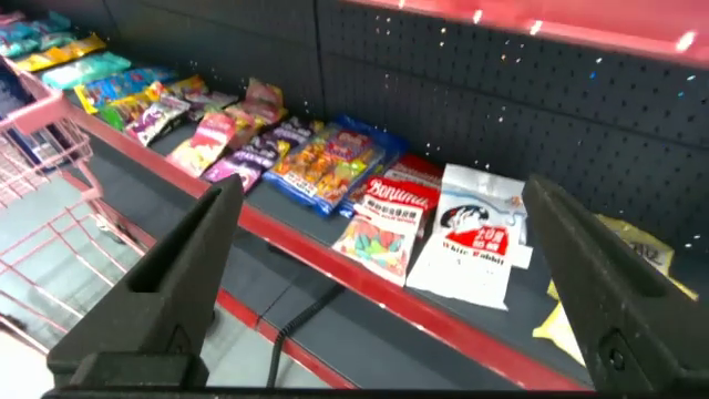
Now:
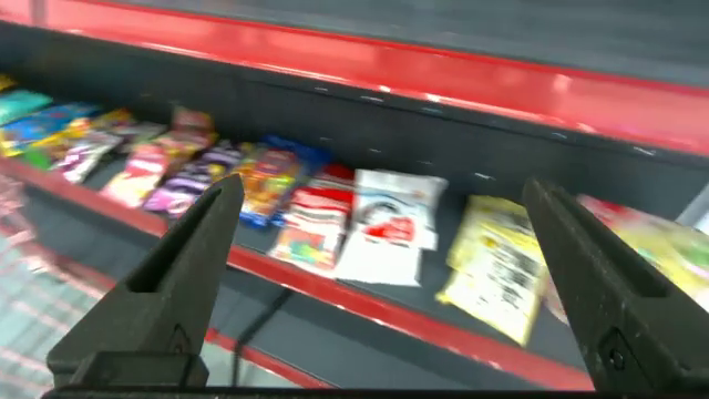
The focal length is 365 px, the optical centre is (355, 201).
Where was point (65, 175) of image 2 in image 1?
[136, 137]
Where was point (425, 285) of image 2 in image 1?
[512, 309]
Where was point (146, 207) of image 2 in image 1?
[207, 178]
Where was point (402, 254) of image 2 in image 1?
[491, 270]
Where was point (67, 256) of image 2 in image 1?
[128, 219]
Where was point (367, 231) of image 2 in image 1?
[450, 236]
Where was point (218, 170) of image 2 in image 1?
[285, 147]
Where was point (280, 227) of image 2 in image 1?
[348, 219]
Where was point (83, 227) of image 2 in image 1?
[147, 192]
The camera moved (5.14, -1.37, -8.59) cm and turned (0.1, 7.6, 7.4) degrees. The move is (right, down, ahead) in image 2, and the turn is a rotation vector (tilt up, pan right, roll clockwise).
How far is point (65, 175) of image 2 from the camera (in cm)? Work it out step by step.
Match in image 1: (136, 137)
Lens distortion: small
Corrected for the turn = (136, 137) rotated by (-0.1, -7.6, -7.4) degrees = (57, 166)
Shift in y = 166 − 175 = -9 px, too small to triangulate
Estimated depth ≈ 82.1 cm
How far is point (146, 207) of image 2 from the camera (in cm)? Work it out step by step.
Match in image 1: (207, 178)
Lens distortion: small
Corrected for the turn = (207, 178) rotated by (-0.1, -7.6, -7.4) degrees = (145, 201)
Shift in y = 201 − 207 = -6 px, too small to triangulate
Estimated depth ≈ 74.4 cm
